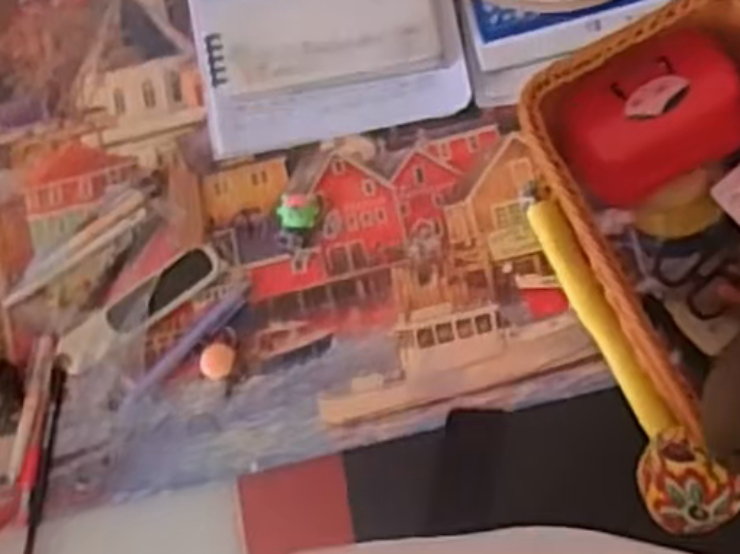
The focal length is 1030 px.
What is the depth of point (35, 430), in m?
0.833
